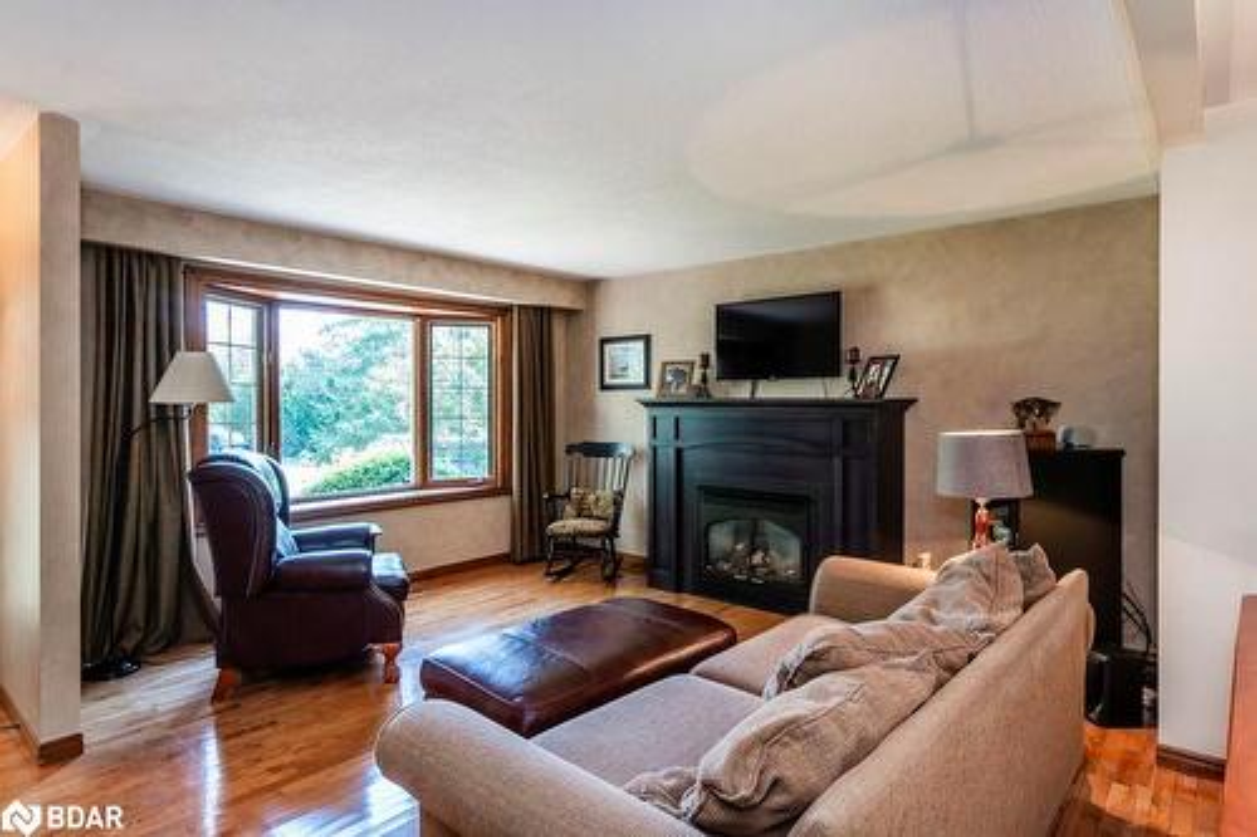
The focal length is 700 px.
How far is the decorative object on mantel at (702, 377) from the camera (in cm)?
505.3
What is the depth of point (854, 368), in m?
4.311
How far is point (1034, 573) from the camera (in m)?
2.031
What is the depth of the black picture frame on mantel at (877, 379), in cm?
420.1
